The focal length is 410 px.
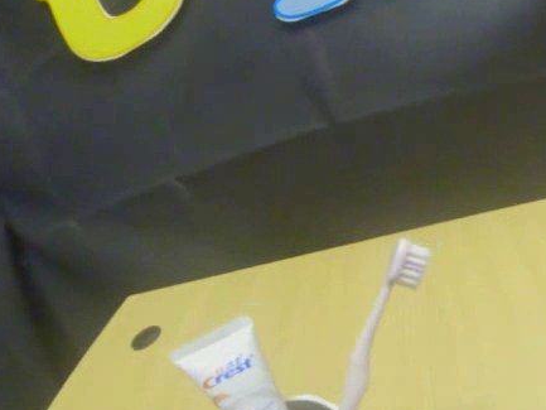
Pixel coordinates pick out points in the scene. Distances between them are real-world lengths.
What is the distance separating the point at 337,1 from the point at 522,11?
8.90 inches

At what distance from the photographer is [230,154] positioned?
585 millimetres

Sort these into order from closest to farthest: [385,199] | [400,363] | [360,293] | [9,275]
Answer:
[400,363], [360,293], [385,199], [9,275]

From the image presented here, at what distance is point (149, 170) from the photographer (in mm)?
638

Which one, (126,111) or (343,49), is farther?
(126,111)

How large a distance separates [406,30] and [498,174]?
24.6 centimetres

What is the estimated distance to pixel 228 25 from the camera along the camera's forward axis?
50.2 centimetres

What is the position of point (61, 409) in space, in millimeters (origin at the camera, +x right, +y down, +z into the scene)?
(-314, 294, 441)

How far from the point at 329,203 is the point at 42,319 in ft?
2.47

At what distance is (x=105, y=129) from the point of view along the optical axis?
24.75 inches

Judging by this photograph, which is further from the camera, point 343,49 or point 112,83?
point 112,83

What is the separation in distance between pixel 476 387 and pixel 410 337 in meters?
0.10

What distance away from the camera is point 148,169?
637 millimetres

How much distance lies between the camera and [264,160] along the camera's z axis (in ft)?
1.88

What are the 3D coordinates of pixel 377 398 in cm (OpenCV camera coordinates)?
(8.0, 17.7, 28.6)

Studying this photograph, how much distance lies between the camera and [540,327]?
0.28 metres

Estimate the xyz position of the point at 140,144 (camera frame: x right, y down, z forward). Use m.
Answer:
(-0.213, -0.113, 0.621)

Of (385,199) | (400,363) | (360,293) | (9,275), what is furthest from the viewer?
(9,275)

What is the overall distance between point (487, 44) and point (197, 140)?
16.46 inches

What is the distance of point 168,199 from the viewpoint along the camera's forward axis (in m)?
0.65

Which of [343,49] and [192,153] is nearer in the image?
[343,49]

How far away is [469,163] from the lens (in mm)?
486

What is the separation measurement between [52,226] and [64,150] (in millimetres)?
194
